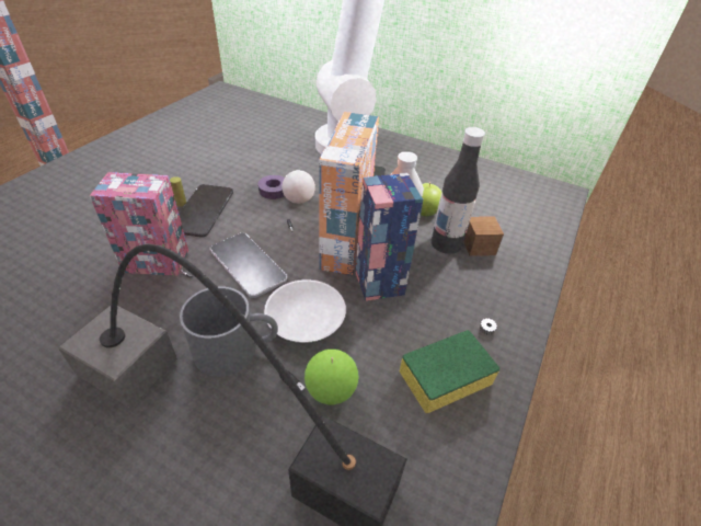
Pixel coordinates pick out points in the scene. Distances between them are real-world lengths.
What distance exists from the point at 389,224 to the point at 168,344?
0.348m

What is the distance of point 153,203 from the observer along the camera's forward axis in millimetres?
657

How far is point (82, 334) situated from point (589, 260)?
2119 mm

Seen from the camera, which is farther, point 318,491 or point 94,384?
point 94,384

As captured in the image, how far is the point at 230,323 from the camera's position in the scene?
2.229 ft

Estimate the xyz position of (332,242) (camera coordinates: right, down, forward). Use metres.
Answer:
(-0.030, -0.034, 0.738)

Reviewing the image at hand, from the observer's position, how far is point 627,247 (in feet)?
7.155

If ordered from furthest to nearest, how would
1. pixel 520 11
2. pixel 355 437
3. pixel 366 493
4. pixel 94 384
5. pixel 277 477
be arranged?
pixel 520 11, pixel 94 384, pixel 277 477, pixel 355 437, pixel 366 493

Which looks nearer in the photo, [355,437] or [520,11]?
[355,437]

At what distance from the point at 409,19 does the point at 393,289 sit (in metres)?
0.669

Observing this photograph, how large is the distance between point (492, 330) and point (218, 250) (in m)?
0.487

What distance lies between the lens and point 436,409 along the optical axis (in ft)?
1.968

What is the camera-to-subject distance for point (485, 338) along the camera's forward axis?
0.695 meters

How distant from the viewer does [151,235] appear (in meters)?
0.699

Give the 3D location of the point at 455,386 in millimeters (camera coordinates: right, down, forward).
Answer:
(137, 162, 585)

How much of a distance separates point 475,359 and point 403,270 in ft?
0.581

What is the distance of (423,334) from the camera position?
0.694m

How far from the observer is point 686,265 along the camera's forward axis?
2.100 meters

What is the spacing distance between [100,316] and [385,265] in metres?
0.409

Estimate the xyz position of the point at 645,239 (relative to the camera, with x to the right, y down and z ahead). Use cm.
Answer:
(147.9, -11.8, 223.1)

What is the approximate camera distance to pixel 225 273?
771mm

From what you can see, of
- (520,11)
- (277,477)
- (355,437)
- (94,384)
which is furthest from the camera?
(520,11)

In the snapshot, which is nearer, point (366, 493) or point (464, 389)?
point (366, 493)
